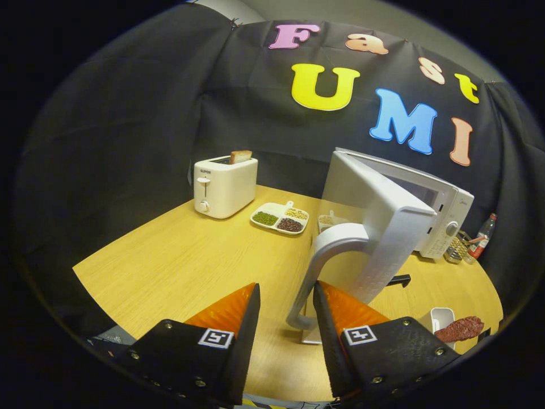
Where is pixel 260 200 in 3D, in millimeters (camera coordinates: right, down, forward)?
(-43, -17, 654)

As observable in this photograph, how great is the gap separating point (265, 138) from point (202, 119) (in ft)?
1.151

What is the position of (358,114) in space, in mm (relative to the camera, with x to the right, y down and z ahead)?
(370, -465, 668)

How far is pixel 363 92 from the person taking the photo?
619mm

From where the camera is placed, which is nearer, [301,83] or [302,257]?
[302,257]

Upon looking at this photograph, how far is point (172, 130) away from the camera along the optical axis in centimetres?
66.7

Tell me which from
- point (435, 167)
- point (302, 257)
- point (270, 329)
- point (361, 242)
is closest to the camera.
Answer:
point (361, 242)

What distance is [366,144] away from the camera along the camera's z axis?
2.329 ft

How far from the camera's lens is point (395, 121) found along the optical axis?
0.625 metres

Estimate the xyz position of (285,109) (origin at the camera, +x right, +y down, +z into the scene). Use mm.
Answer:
(49, -485, 729)

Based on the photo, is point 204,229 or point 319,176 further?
point 319,176

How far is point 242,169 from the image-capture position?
1.589 feet

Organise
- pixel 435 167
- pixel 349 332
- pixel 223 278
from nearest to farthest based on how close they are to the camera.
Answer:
pixel 349 332 < pixel 223 278 < pixel 435 167

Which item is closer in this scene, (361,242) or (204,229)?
(361,242)

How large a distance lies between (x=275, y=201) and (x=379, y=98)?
721 millimetres

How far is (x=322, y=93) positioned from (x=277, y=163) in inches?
17.25

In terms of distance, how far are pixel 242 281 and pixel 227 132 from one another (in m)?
0.767

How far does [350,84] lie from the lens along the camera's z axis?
61.7 cm

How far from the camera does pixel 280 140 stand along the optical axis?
2.563 feet

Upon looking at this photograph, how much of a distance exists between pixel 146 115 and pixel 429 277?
3.605ft

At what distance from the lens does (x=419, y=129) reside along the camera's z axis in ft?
1.952

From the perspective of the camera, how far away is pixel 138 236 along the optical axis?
37.0cm

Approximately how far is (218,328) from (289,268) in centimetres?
28.5
